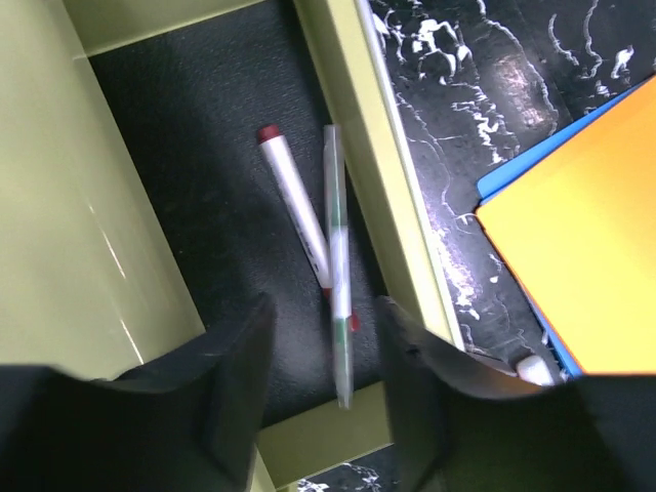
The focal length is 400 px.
Which has the larger distance to the camera, the glossy olive-green open box near x=83, y=205 or the dark red cap near x=269, y=133? Answer: The dark red cap
I'd like the distance from the camera to the spot at x=406, y=403. Report lengths in meters. Answer: 0.097 metres
how far away is the spot at x=464, y=23 from the camera in this shot
Report lengths in meters. Answer: 0.284 metres
Depth to the spot at x=29, y=222, please. Report lengths in meters. Answer: 0.113 metres
Range to the spot at x=502, y=324 in meters? Answer: 0.337 metres
The spot at x=27, y=169 — depth in meters? Answer: 0.111 metres
How far away from the viewer does the spot at x=335, y=395 sit in meters? Answer: 0.249 metres
